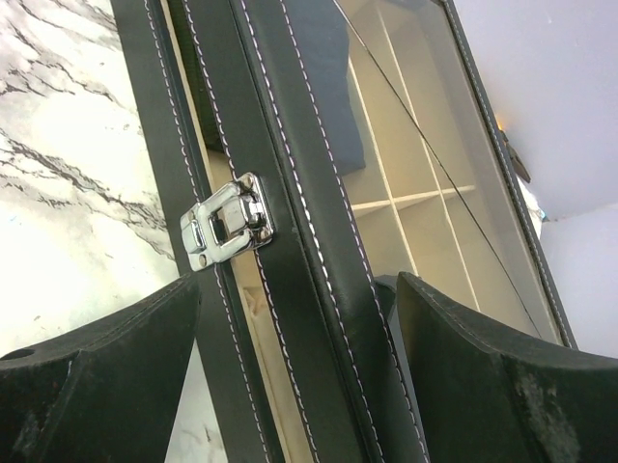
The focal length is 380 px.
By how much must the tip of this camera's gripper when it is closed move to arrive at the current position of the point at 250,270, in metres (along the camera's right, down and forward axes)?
(-0.019, -0.005, 0.005)

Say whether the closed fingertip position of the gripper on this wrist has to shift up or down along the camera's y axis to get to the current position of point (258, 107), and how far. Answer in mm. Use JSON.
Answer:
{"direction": "up", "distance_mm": 64}

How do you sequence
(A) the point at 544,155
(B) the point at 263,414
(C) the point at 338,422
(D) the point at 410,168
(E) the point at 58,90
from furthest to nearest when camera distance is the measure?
(A) the point at 544,155, (D) the point at 410,168, (E) the point at 58,90, (B) the point at 263,414, (C) the point at 338,422

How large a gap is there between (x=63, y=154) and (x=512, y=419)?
0.200m

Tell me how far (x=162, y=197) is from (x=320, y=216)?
0.336 ft

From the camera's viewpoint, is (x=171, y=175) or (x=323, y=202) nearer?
(x=323, y=202)

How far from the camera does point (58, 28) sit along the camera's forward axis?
0.622 ft

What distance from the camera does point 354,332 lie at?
5.03 inches

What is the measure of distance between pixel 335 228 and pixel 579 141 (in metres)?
0.454

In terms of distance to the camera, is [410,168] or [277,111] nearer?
[277,111]

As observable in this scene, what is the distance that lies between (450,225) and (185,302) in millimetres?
208

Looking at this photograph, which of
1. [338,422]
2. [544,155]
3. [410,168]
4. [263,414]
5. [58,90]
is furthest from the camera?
[544,155]

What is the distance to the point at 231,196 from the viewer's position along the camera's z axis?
13.9 centimetres

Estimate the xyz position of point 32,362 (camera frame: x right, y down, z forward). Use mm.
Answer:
(-52, 24, 70)

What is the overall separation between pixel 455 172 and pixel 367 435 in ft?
0.836

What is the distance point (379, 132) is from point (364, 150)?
6.6cm

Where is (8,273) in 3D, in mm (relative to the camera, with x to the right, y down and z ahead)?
(-124, 16, 153)

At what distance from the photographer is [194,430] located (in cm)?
18.0

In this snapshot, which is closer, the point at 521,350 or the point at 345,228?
the point at 521,350

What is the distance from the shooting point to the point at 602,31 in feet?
1.212

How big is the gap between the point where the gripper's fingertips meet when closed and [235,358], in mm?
44

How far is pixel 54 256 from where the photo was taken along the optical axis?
0.164 m

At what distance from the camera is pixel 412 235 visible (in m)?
0.304

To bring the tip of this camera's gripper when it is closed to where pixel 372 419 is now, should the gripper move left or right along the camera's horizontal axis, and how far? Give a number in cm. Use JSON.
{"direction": "right", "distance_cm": 2.6}

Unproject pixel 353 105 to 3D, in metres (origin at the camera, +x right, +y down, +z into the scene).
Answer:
(0.028, -0.085, 0.252)

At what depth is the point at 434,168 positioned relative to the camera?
0.284m

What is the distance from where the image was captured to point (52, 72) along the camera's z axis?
183 mm
